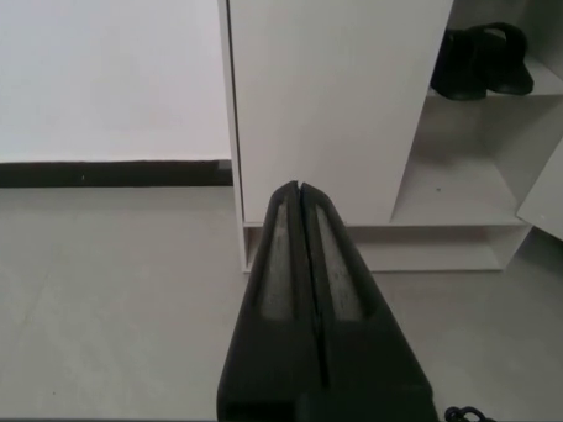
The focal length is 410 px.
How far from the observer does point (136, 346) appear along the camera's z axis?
2.045 ft

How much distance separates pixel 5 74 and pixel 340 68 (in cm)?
61.2

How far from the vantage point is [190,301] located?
681 mm

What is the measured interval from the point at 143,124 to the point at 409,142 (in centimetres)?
50.4

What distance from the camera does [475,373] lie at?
613 millimetres

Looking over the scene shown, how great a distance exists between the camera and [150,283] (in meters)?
0.705

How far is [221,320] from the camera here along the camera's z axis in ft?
2.157

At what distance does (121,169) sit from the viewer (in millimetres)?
838

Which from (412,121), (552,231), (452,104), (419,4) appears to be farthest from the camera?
(452,104)

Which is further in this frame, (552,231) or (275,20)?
(552,231)

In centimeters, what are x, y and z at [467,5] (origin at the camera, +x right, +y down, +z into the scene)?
(29.7, -32.9, 66.1)

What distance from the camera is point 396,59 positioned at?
45.1 cm

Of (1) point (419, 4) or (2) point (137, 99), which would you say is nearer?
(1) point (419, 4)

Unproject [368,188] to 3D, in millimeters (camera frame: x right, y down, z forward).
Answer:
(122, -32, 580)

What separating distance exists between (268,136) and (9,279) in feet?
1.820

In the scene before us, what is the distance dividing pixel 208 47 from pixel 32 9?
0.280 meters

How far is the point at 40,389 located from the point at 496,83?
769 mm

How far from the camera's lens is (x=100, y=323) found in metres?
0.649

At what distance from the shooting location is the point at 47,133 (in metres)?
0.784

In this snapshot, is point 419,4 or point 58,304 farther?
point 58,304

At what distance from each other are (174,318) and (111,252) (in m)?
0.198

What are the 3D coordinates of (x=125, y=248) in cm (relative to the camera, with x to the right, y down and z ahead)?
(-29.5, 7.1, 75.6)

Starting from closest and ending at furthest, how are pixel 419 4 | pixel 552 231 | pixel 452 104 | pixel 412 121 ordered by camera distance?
pixel 419 4
pixel 412 121
pixel 552 231
pixel 452 104
